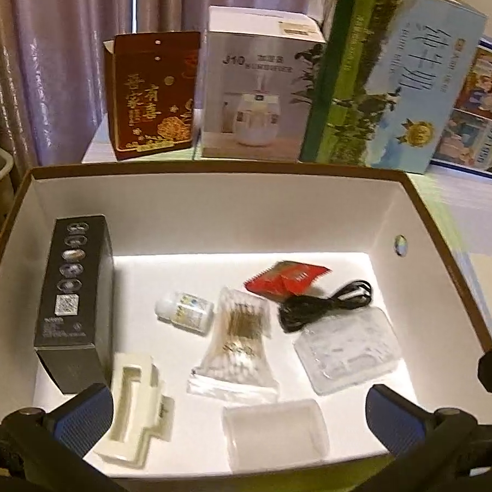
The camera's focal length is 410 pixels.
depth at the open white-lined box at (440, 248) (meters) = 0.30
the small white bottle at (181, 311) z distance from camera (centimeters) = 34
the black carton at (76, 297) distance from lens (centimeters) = 27
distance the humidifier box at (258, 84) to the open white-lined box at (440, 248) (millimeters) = 288
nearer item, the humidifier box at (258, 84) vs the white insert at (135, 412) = white insert
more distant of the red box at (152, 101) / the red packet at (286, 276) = red box
